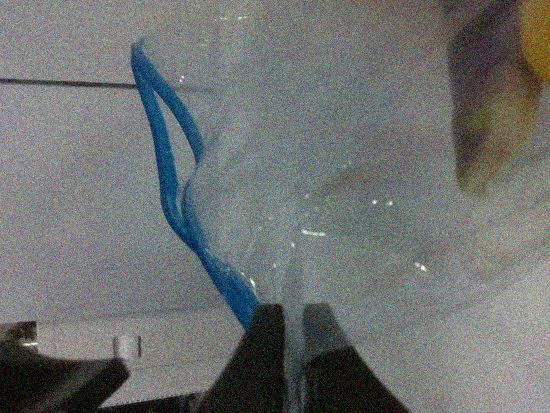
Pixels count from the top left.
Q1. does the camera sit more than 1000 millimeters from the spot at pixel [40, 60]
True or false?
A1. False.

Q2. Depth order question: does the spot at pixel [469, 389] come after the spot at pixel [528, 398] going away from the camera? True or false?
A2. True.

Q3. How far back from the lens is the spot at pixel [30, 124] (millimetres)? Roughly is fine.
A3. 617 millimeters.

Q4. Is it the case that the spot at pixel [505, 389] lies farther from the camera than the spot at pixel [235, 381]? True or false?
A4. True.

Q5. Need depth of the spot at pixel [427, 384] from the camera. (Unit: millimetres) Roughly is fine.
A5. 323 millimeters.

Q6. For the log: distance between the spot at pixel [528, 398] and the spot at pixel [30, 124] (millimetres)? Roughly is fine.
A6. 578 millimeters.

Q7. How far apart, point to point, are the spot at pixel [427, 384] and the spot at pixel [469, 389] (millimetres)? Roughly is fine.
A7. 37 millimeters.

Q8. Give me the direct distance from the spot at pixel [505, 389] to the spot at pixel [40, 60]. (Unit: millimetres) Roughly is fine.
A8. 553 millimeters.

